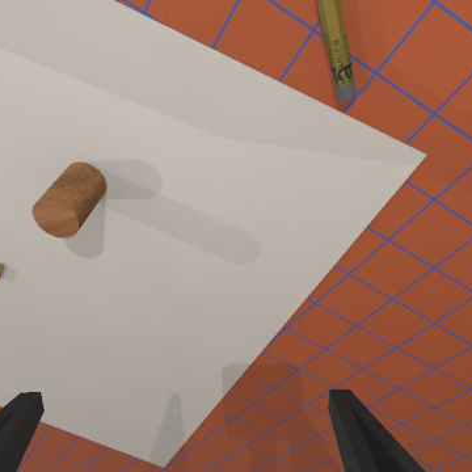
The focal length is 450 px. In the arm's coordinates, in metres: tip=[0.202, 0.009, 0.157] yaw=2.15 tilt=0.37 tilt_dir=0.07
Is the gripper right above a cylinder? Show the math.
Cylinder: pixel (70, 199)
Spot straight below the gripper: (268, 99)
Error right in the image: about -0.110 m
Error up in the image: about -0.053 m
Image right, in the arm's axes = (cos(yaw), sin(yaw)) = (cos(2.15), sin(2.15)) = (-0.547, 0.837)
Image up, in the arm's axes = (-sin(yaw), cos(yaw)) = (-0.837, -0.547)
Move = error right * image right + error up * image up = -0.110 * (-0.547, 0.837) + (-0.053) * (-0.837, -0.547) = (0.105, -0.063) m
New position = tip + move = (0.202, 0.009) + (0.105, -0.063) = (0.307, -0.054) m
Distance to move = sqrt(0.105^2 + (-0.063)^2) = 0.122 m
Lined up (within 0.02 m)? 0.122 >= 0.02, so no
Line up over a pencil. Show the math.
Pencil: pixel (337, 49)
Spot straight below the gripper: (268, 99)
Error right in the image: about 0.032 m
Error up in the image: about 0.029 m
Image right, in the arm's axes = (cos(yaw), sin(yaw)) = (cos(2.15), sin(2.15)) = (-0.547, 0.837)
Image up, in the arm's axes = (-sin(yaw), cos(yaw)) = (-0.837, -0.547)
Move = error right * image right + error up * image up = 0.032 * (-0.547, 0.837) + 0.029 * (-0.837, -0.547) = (-0.042, 0.011) m
New position = tip + move = (0.202, 0.009) + (-0.042, 0.011) = (0.160, 0.020) m
Distance to move = sqrt((-0.042)^2 + 0.011^2) = 0.043 m
Lined up to begin with (within 0.02 m)? 0.043 >= 0.02, so no
